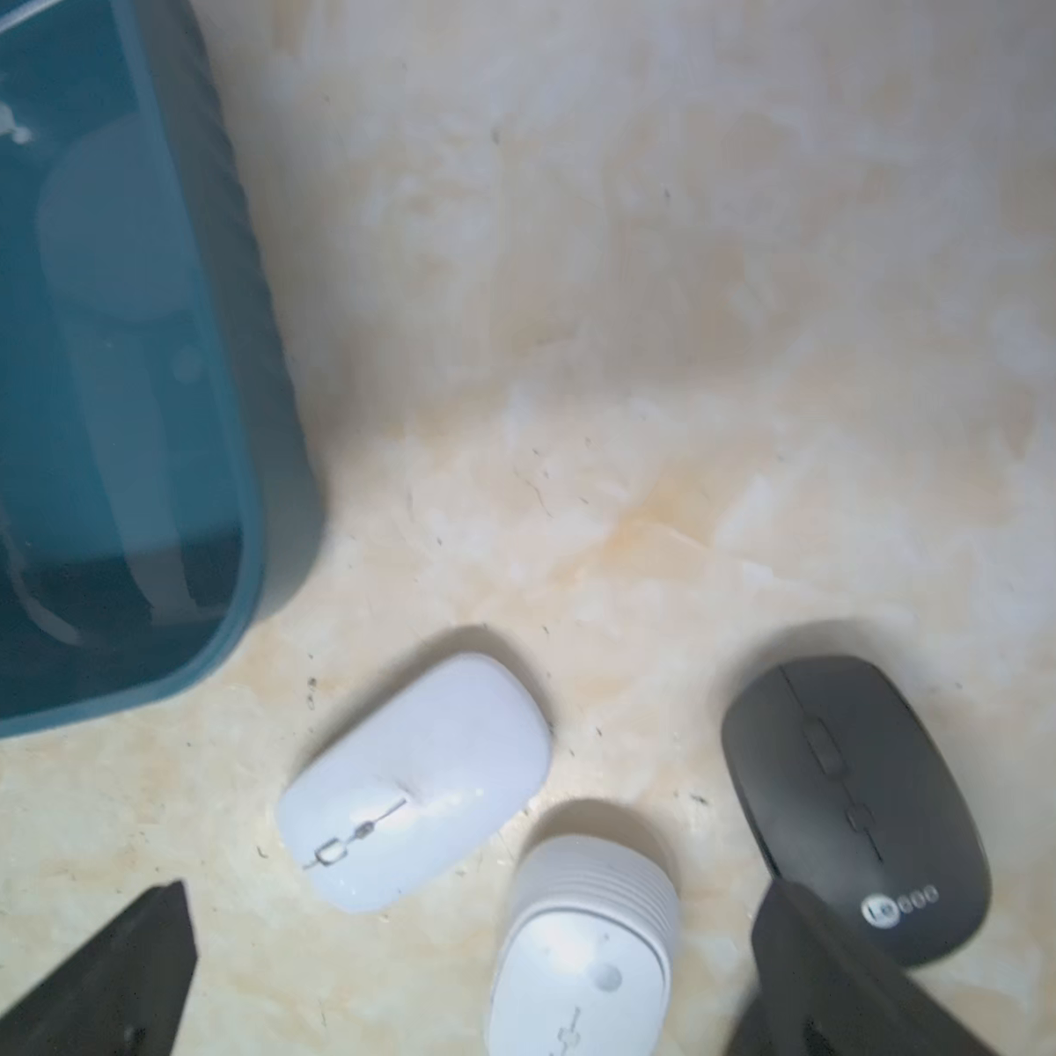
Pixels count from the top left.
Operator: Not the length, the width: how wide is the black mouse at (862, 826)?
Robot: 5.7 cm.
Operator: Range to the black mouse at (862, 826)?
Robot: 17.5 cm.
